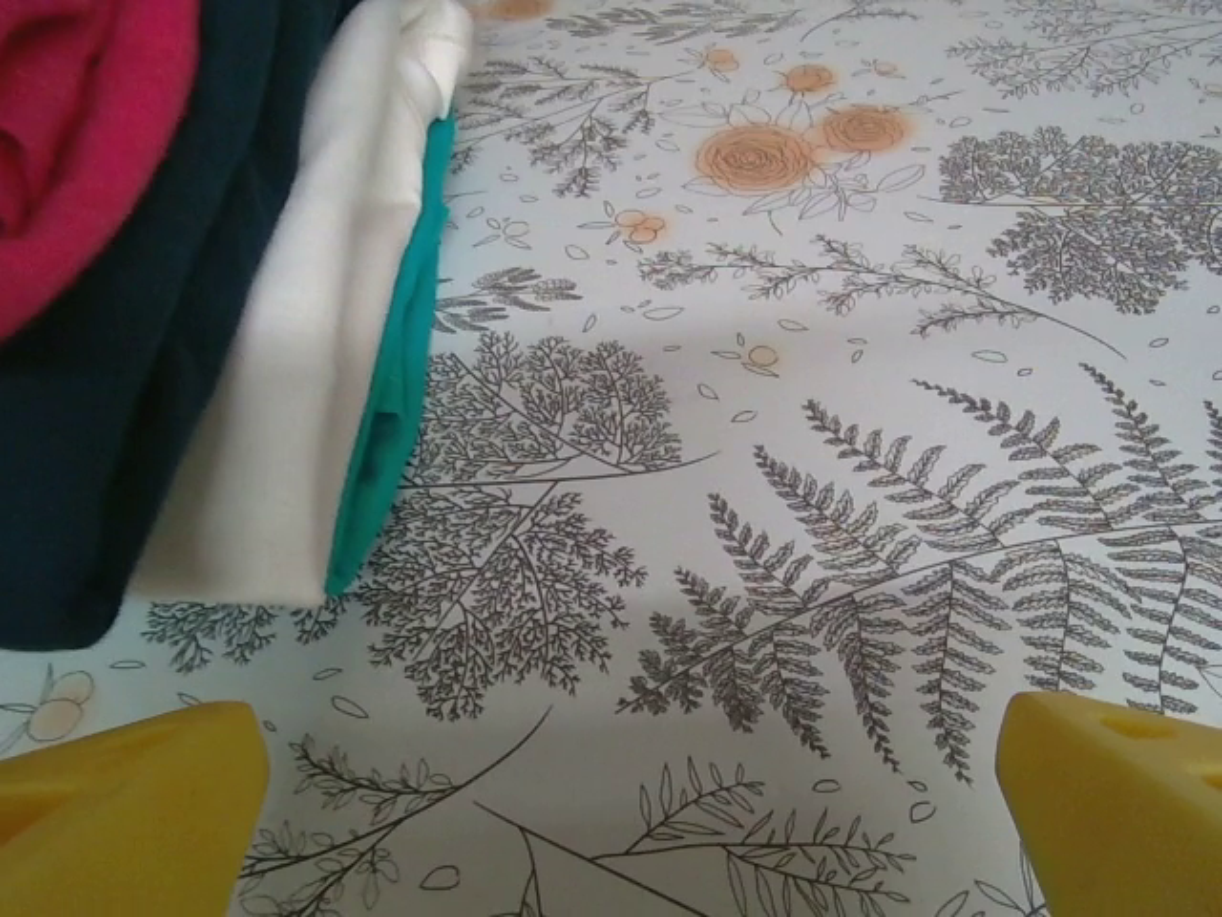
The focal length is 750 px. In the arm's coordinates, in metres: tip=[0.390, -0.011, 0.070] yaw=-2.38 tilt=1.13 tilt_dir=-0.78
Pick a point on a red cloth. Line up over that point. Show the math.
Red cloth: at (96, 71)
Going straight down, the gripper lands at: (650, 829)
Offset right in the picture ≈ -0.081 m
Offset up in the picture ≈ 0.089 m
Picture right, in the arm's axes = (cos(yaw), sin(yaw)) = (cos(-2.38), sin(-2.38)) = (-0.724, -0.690)
Picture up, in the arm's axes = (-sin(yaw), cos(yaw)) = (0.690, -0.724)
Move = offset right × picture right + offset up × picture up = -0.081 × (-0.724, -0.690) + 0.089 × (0.690, -0.724) = (0.120, -0.009) m
Goal = tip + move = (0.390, -0.011) + (0.120, -0.009) = (0.510, -0.020) m
Distance to move = √(0.120² + (-0.009)²) = 0.120 m
Lined up before the move (within 0.02 m)? 0.120 ≥ 0.02, so no
